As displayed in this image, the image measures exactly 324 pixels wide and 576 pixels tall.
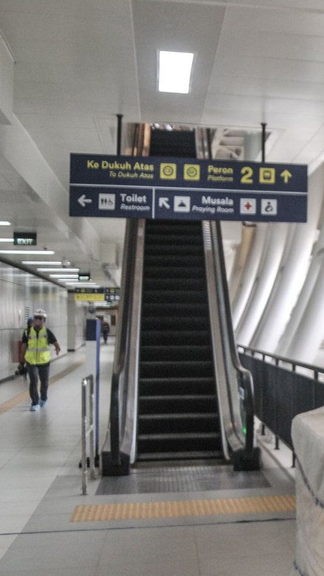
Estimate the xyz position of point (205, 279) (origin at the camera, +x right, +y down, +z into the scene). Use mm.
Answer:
(783, -154, 7909)

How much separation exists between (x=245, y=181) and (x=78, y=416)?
16.3 ft

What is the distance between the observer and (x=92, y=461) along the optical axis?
4.66 m

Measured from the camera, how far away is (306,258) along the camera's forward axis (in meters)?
12.9

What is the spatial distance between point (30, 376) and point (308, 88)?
21.9 ft

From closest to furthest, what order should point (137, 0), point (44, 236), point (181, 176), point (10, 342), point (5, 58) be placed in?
point (137, 0), point (5, 58), point (181, 176), point (44, 236), point (10, 342)

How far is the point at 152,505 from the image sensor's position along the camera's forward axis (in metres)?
4.03

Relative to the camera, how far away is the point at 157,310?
7.43 m

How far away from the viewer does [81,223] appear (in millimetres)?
10830

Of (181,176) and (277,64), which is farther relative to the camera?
(181,176)

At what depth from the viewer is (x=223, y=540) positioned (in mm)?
3369

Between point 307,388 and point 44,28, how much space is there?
13.7 feet

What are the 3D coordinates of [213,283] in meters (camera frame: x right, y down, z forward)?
(0.86, -0.08, 7.42)

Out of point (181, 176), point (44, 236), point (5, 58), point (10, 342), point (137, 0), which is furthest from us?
point (10, 342)

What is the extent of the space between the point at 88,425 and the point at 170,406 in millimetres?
1405

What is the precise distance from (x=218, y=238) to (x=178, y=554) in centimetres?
603

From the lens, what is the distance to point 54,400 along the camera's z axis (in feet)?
31.0

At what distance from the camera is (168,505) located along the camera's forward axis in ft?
13.2

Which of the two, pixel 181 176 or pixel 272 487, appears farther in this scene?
pixel 181 176

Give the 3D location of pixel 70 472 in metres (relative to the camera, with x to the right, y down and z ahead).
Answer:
(-1.02, 2.05, 4.93)

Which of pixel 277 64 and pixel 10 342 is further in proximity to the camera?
pixel 10 342

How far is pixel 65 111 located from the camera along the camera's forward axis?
5236mm

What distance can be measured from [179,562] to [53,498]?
1600mm
